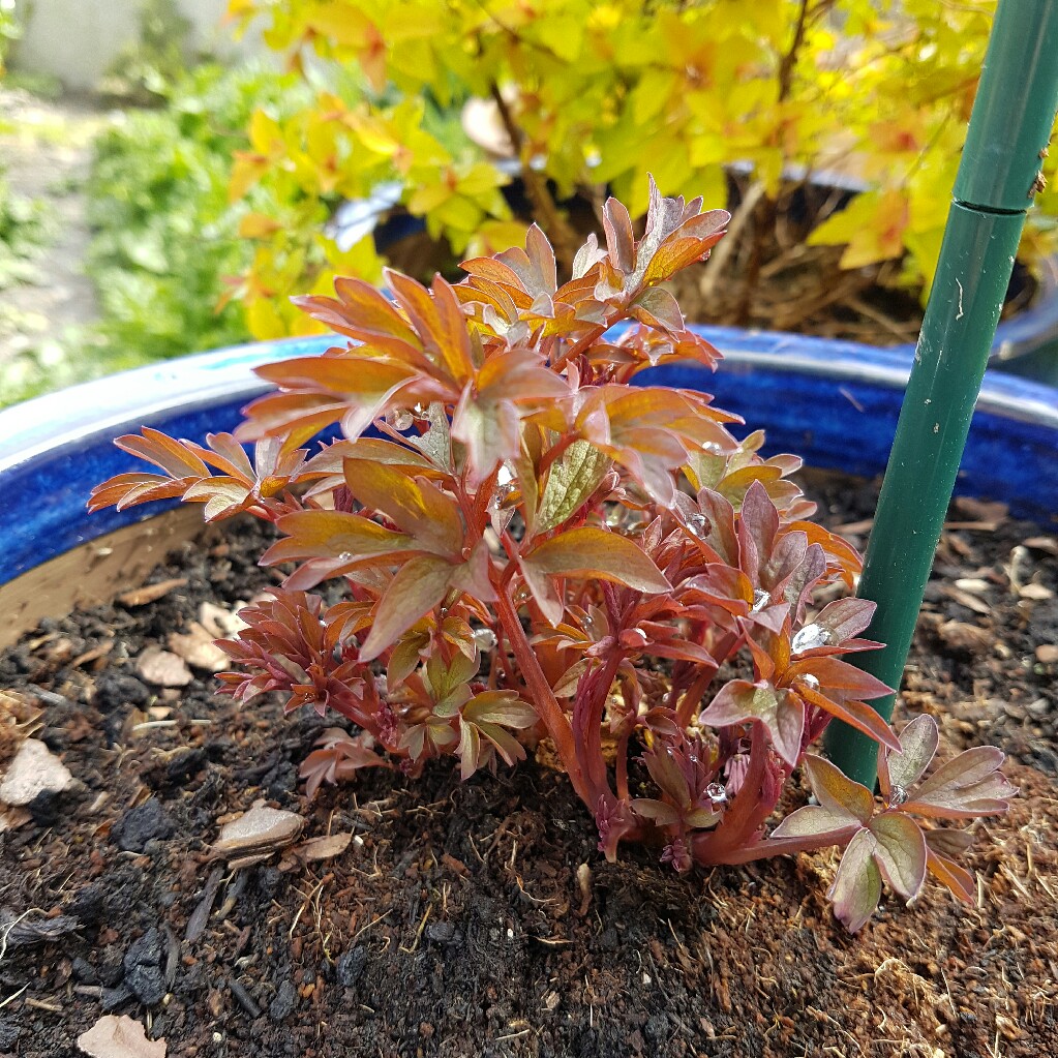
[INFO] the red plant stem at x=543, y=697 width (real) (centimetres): 0.5
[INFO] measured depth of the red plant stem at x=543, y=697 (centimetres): 31.5
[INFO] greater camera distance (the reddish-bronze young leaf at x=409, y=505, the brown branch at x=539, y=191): brown branch
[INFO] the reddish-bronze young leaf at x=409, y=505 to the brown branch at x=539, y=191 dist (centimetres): 41.4
